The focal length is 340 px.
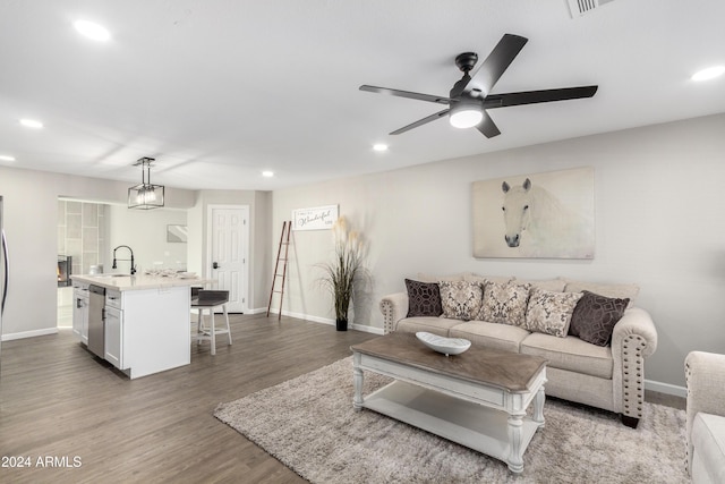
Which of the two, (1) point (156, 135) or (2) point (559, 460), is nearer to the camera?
(2) point (559, 460)

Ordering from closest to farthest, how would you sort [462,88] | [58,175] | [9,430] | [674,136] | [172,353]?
[462,88], [9,430], [674,136], [172,353], [58,175]

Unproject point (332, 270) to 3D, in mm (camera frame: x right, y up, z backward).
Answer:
(-506, -477, -5715)

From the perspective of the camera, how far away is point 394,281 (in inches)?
195

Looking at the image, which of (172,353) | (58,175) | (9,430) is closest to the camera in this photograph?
(9,430)

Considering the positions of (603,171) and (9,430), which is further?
(603,171)

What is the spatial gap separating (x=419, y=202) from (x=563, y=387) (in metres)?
2.74

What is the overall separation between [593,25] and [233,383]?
148 inches

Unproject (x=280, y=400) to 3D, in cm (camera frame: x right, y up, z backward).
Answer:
(-69, -134, -287)

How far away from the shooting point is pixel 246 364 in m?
3.78

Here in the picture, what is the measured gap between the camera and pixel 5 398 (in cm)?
290

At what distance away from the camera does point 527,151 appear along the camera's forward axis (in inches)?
150

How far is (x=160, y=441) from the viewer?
2303 millimetres

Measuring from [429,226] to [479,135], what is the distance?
4.85 feet

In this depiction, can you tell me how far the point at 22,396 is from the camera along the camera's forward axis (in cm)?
295

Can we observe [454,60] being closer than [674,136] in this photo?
Yes

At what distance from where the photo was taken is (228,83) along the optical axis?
2324mm

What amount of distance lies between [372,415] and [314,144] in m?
2.72

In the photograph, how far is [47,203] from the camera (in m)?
5.10

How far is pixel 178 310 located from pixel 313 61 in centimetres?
304

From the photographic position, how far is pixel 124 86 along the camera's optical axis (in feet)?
7.68

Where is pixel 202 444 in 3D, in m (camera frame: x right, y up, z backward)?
(-1.07, -1.35, -2.26)

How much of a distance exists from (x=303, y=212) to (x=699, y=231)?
5.21m
